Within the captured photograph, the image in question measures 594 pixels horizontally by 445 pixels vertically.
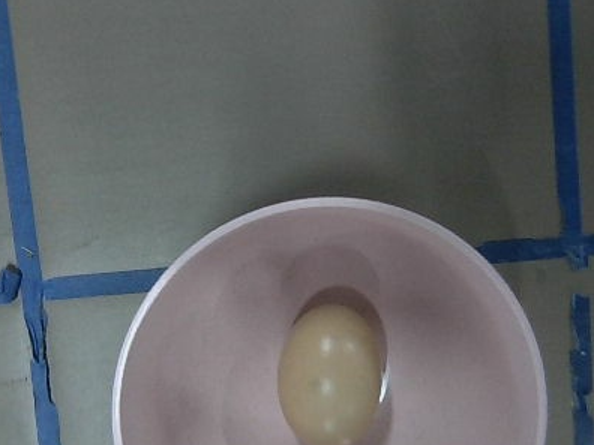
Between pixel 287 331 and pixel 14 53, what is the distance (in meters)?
0.163

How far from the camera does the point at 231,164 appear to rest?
0.976ft

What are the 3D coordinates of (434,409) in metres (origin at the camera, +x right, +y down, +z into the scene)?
(0.058, 0.079, 0.288)

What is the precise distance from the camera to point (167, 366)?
10.37 inches

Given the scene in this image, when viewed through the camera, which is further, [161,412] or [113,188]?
[113,188]

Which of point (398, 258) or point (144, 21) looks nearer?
point (398, 258)

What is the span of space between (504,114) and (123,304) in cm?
18.3

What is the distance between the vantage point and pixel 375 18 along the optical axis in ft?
0.974

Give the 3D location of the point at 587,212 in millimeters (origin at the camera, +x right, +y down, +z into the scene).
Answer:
(126, -4, 302)

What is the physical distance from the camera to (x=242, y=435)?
29.3 cm

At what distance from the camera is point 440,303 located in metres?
0.275

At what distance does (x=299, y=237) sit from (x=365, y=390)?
66 millimetres

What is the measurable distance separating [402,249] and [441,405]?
0.234 feet

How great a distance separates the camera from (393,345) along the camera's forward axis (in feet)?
0.972

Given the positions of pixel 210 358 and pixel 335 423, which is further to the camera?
pixel 210 358

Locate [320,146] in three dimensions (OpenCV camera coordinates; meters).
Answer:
(0.010, -0.032, 0.298)

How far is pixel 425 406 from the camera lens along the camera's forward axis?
0.954 feet

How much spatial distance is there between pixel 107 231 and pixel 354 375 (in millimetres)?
121

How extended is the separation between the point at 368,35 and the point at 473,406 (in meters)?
0.159

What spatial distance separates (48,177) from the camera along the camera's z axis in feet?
0.970

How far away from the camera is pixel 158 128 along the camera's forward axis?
296 mm
